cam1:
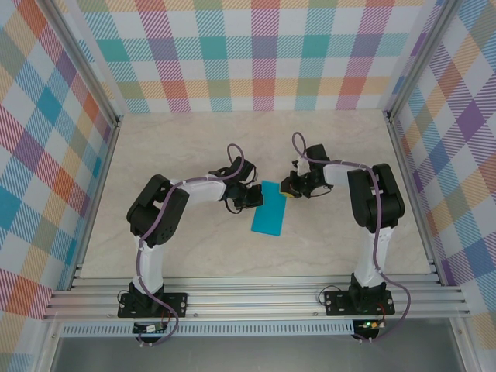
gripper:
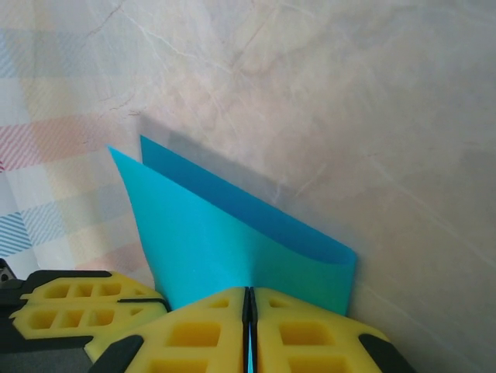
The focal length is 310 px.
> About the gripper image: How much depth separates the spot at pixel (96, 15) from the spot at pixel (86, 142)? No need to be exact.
My estimate is 55 millimetres.
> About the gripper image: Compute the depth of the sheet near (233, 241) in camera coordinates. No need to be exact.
It's roughly 93 millimetres from the lens.
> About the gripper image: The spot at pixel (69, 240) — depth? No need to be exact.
It's roughly 297 millimetres from the lens.
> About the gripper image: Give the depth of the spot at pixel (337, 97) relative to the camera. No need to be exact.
Somewhere near 59 millimetres.
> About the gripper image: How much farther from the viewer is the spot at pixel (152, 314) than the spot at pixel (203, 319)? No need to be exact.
Around 74 millimetres deeper.
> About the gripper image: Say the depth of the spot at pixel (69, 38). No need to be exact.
Roughly 146 millimetres.
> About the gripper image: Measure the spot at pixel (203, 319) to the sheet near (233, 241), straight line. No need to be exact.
About 28 millimetres.
